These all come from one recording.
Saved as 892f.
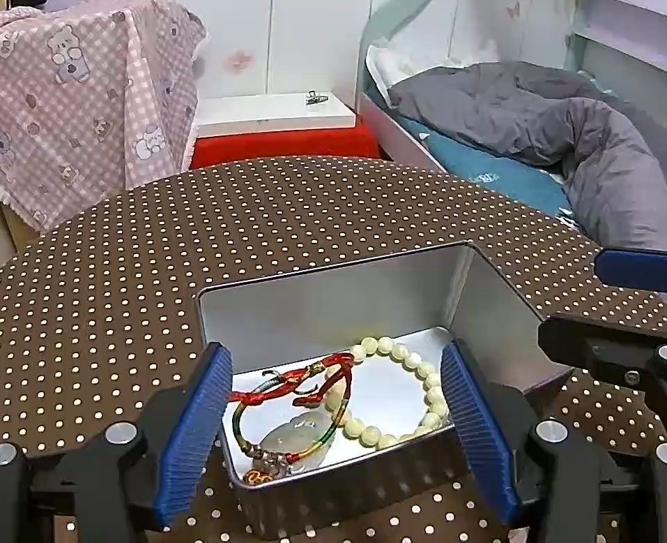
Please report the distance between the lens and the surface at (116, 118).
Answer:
31.7 in
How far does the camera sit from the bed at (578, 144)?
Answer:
39.5 in
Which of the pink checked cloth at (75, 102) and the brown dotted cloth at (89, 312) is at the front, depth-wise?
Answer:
the brown dotted cloth
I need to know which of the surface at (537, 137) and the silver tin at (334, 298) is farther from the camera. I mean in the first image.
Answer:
the surface at (537, 137)
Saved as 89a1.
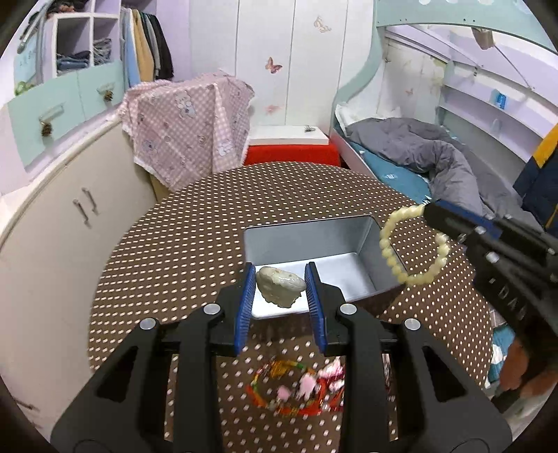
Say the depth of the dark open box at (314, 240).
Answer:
9.3 in
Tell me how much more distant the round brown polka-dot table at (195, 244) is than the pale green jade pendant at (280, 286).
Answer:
6.3 in
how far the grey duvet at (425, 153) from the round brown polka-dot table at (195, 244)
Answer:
47.3 in
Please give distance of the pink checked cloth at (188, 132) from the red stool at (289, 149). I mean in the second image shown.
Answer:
28.1 in
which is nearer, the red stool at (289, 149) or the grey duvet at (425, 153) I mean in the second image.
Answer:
the grey duvet
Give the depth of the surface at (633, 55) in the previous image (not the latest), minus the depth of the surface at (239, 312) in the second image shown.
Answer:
51.0 in
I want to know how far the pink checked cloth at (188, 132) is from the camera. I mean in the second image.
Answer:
33.9 in
